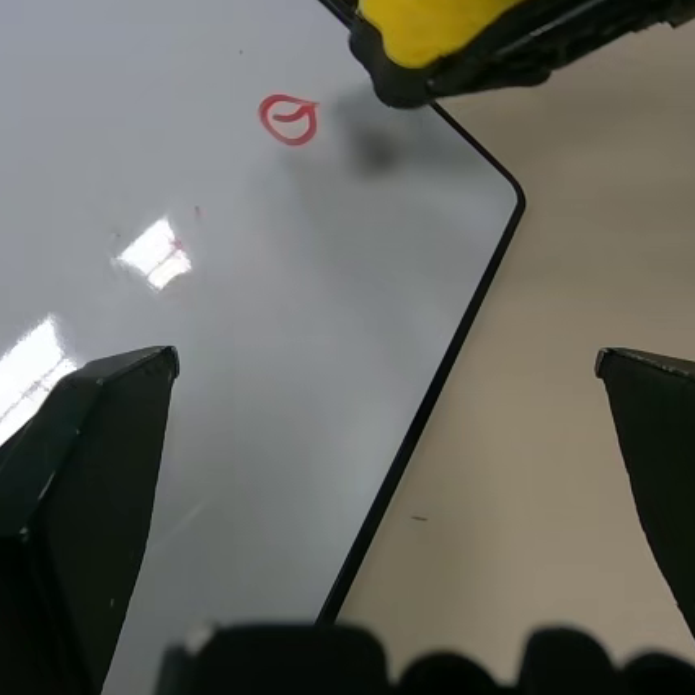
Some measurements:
<question>What is the 3D position of the red stroke relative to the camera, given as x, y, z in centimetres with axes x right, y down, z forward?</question>
<answer>(-1.3, -7.8, 24.2)</answer>
